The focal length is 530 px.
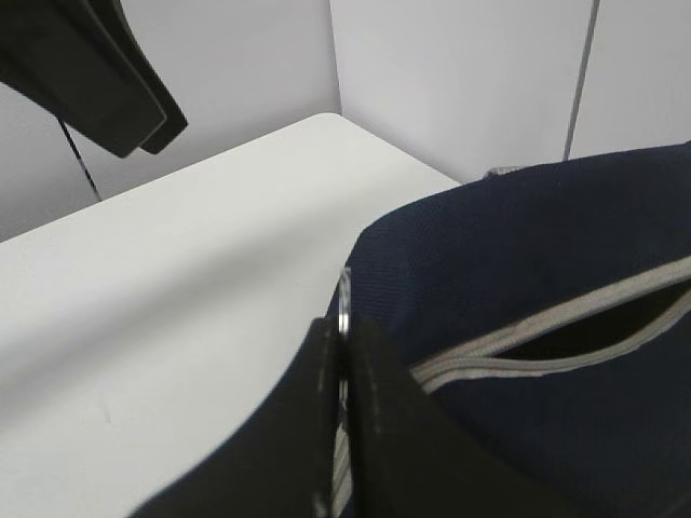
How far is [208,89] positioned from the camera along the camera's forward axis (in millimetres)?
712

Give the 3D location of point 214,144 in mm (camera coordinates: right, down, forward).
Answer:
(-192, -137, 761)

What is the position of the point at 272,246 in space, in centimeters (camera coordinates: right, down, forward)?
(-8.4, 0.8, 58.6)

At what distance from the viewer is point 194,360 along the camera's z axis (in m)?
0.466

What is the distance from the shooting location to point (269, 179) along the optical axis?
0.697 m

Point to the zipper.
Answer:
[561,314]

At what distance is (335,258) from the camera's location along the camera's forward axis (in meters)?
0.562

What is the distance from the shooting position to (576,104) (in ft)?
1.507

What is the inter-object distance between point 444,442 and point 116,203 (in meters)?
0.686

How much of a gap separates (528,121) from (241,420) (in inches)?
14.78

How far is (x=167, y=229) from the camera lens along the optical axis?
627mm

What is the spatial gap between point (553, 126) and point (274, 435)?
480 millimetres

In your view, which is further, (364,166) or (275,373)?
(364,166)

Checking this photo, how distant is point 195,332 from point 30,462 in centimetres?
15.6

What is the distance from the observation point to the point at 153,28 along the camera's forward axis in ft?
2.074

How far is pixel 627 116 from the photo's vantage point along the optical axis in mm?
423

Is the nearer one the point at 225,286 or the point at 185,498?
the point at 185,498

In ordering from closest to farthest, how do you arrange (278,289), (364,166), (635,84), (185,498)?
(185,498), (635,84), (278,289), (364,166)
